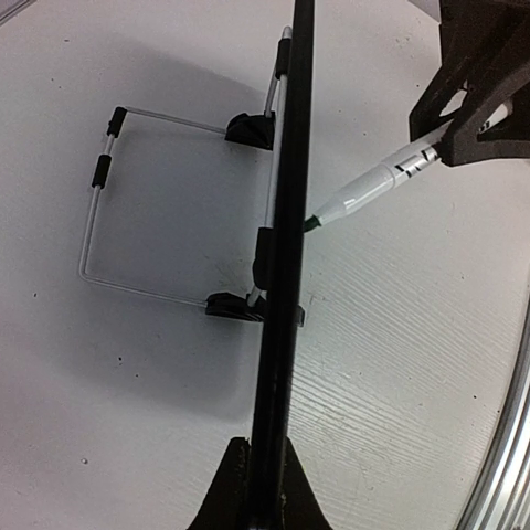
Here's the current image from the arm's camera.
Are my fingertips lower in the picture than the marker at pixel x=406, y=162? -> Yes.
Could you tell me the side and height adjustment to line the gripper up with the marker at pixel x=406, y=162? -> Translate 47 mm right and 66 mm up.
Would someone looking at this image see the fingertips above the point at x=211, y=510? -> Yes.
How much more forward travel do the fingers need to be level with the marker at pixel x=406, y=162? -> Roughly 57 mm ahead of the tips.
